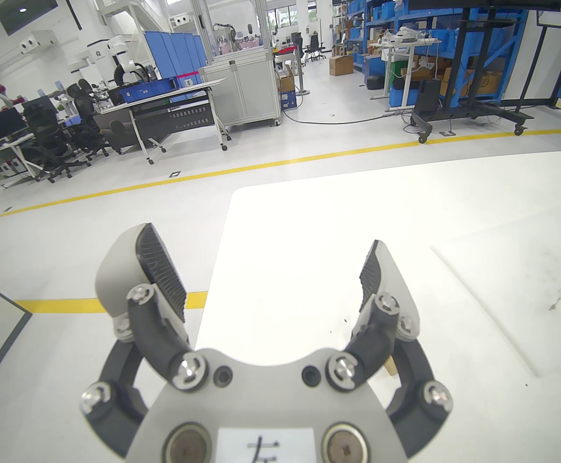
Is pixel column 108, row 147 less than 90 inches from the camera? No
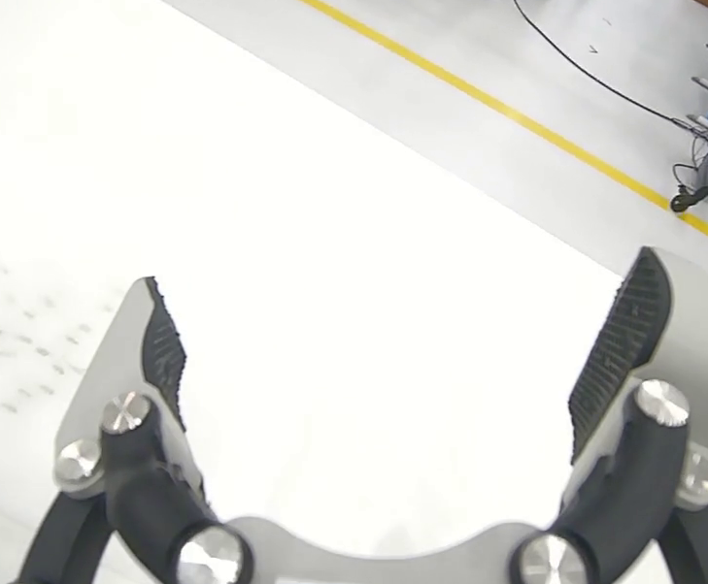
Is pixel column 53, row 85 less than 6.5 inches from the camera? No
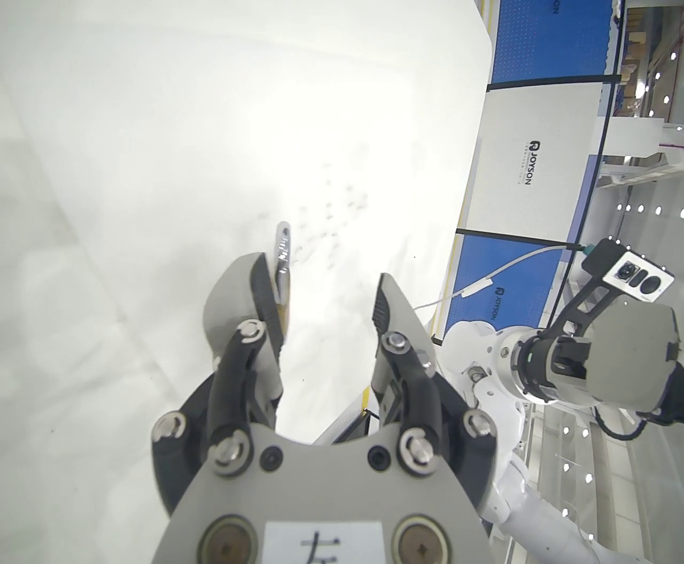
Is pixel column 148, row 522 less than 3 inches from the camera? No
